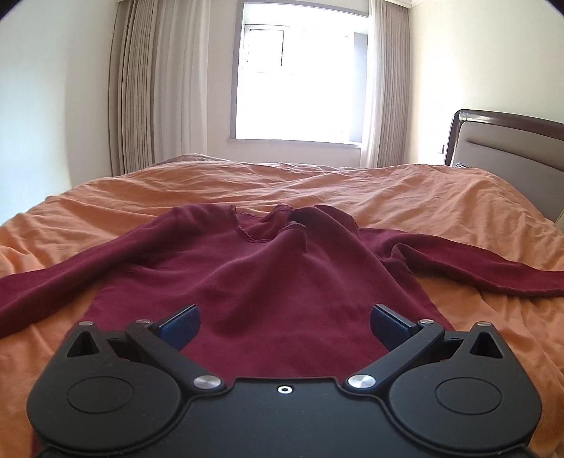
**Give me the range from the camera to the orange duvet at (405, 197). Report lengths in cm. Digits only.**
64.9

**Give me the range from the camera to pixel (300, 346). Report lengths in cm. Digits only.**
21.8

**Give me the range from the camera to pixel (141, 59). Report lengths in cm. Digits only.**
195.7

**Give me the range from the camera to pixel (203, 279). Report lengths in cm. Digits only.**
29.0

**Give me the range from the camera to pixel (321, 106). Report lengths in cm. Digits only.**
295.9

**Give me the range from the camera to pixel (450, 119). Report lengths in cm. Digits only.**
174.8

